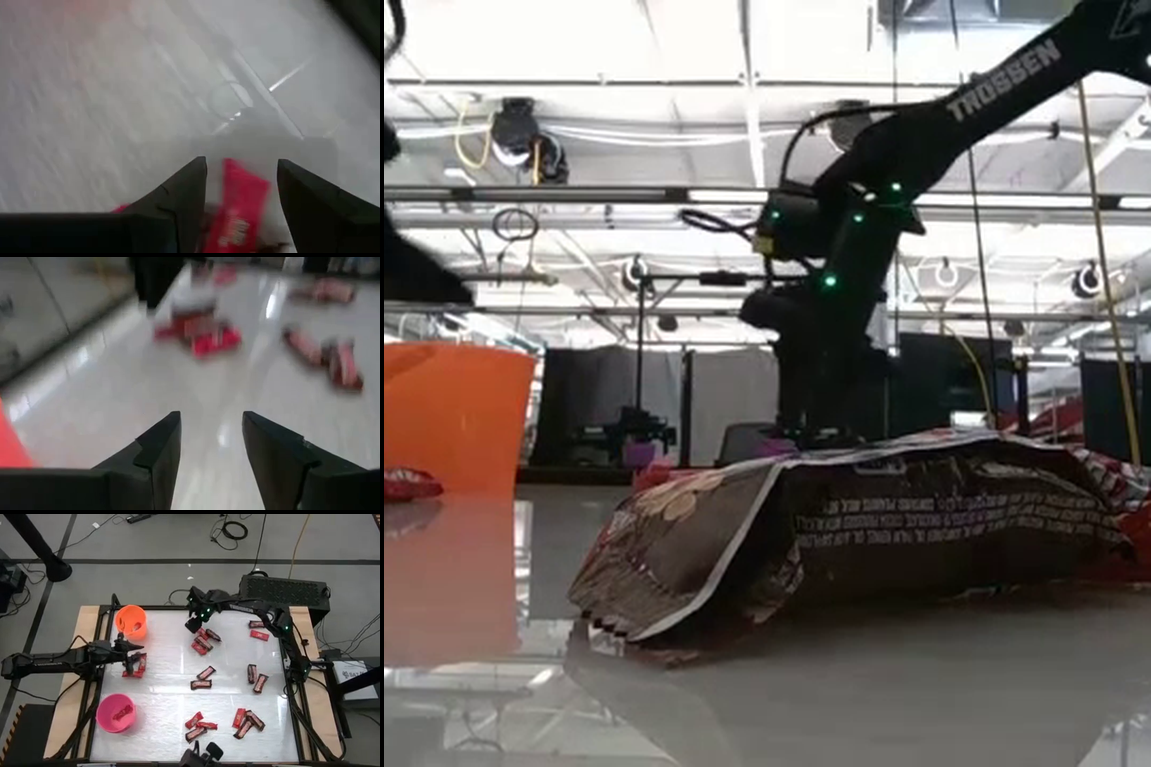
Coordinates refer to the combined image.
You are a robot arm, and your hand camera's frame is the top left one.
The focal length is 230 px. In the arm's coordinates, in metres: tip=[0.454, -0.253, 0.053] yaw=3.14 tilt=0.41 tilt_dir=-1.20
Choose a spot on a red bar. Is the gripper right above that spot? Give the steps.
Red bar: at (238, 204)
Where the gripper would land: (249, 154)
Offset right in the image ~ -0.006 m
Offset up in the image ~ -0.032 m
Image right, in the arm's axes = (cos(yaw), sin(yaw)) = (cos(3.14), sin(3.14)) = (-1.000, 0.002)
Image up, in the arm's axes = (-sin(yaw), cos(yaw)) = (-0.002, -1.000)
Move = offset right * image right + offset up * image up = -0.006 * (-1.000, 0.002) + (-0.032) * (-0.002, -1.000) = (0.006, 0.032) m
New position = tip + move = (0.454, -0.253) + (0.006, 0.032) = (0.460, -0.221) m
Distance to move = sqrt(0.006**2 + 0.032**2) = 0.033 m
Lined up (within 0.02 m)? 0.033 >= 0.02, so no
